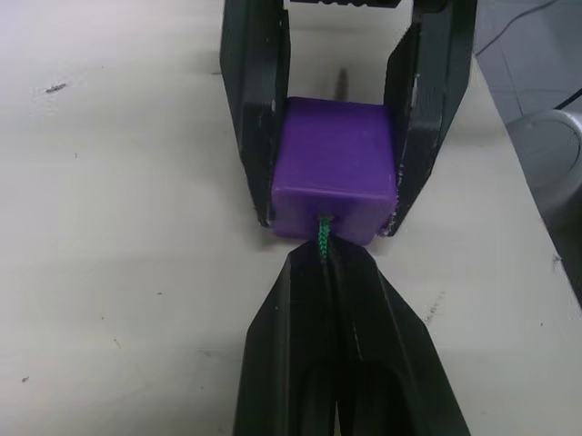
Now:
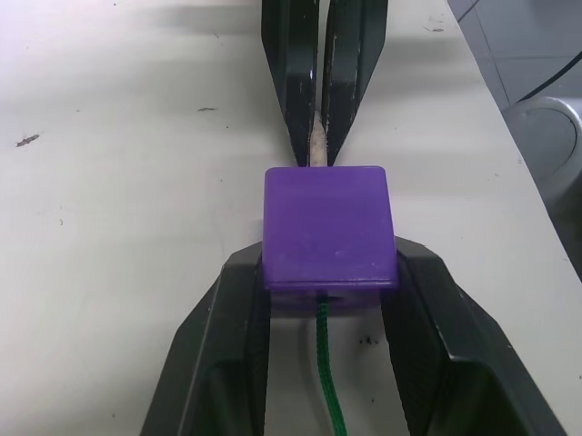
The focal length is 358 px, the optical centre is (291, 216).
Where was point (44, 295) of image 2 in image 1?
[53, 215]
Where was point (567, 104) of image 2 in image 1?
[572, 116]
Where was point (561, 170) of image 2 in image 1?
[563, 180]
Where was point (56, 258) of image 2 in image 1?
[68, 186]
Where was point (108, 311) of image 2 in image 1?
[108, 232]
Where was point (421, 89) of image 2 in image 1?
hidden
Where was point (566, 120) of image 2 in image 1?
[571, 132]
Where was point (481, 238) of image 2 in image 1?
[458, 199]
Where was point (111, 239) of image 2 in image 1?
[118, 174]
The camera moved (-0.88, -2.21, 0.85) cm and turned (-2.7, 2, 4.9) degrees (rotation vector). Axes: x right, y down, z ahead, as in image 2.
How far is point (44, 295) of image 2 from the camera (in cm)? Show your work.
Match in image 1: (53, 215)
Lens distortion: small
With the camera's turn undone = (53, 215) rotated by (2.7, -2, -4.9) degrees = (35, 219)
Disparity in y = 219 - 295 = -76 px
Pixels from centre = 219 - 216 = 3 px
Depth = (focal length · move down - pixels from centre · move ahead) / disparity = (358 · (-2.21) - 3 · 0.85) / (-76) = (-791.18 - 2.55) / (-76) = -793.73 / (-76) = 10.4 cm
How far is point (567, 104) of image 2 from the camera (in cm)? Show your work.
Match in image 1: (572, 116)
Lens distortion: too large to triangulate
Depth ≈ 25.8 cm
